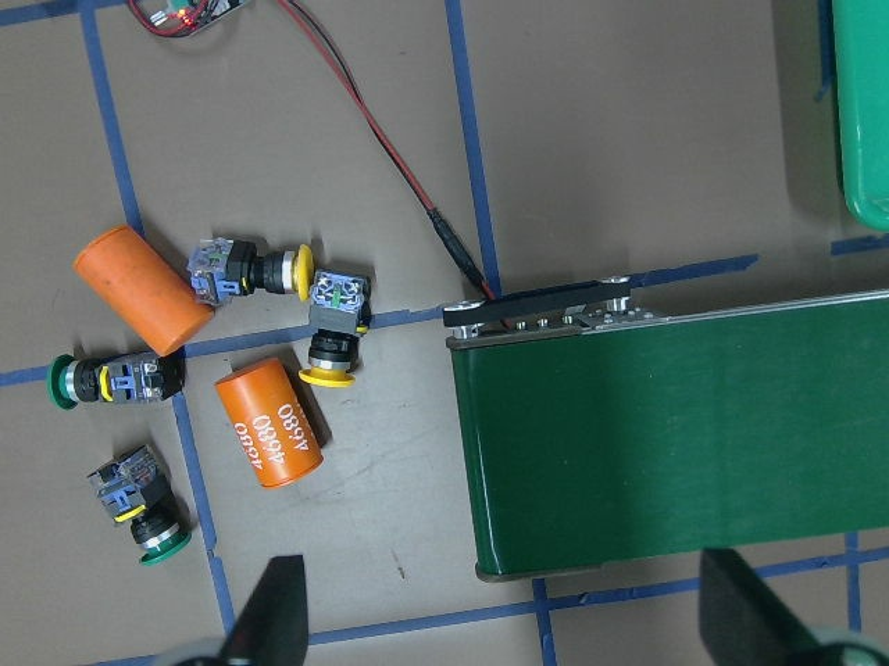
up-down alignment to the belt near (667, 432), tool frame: down: 1.2 in
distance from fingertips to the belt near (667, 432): 10.6 in
